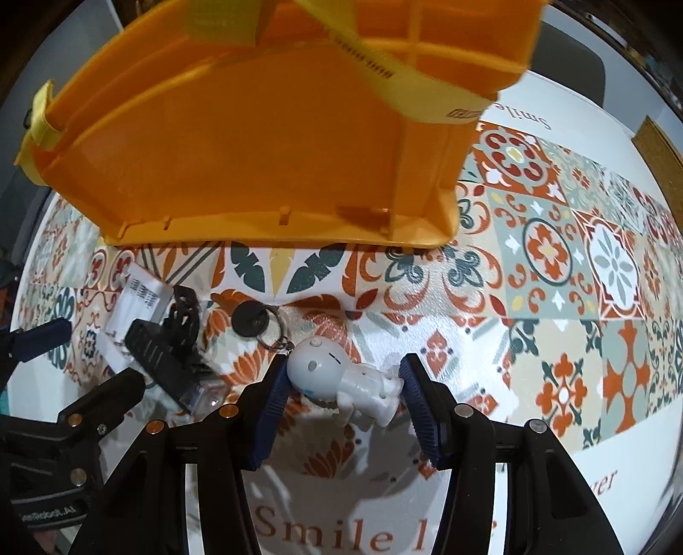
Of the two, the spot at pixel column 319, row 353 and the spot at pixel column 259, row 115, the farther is the spot at pixel column 319, row 353.
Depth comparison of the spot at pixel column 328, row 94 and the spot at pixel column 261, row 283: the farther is the spot at pixel column 261, row 283.
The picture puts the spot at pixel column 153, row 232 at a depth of 15.6 centimetres.
